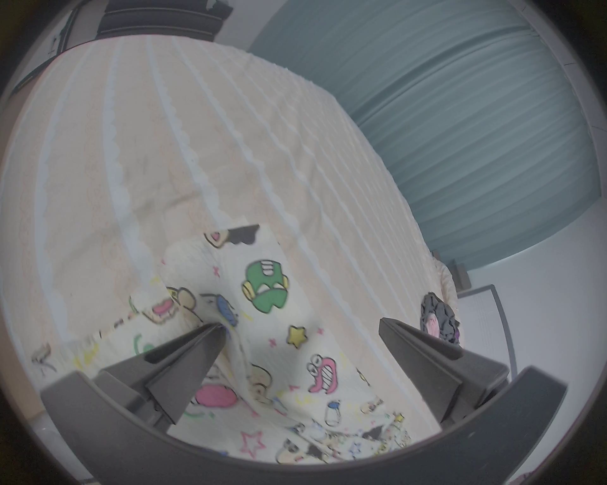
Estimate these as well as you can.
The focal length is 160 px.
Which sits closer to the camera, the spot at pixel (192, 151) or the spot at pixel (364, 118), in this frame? The spot at pixel (192, 151).
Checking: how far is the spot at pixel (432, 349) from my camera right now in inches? About 2 inches.
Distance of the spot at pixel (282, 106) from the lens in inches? About 12 inches.
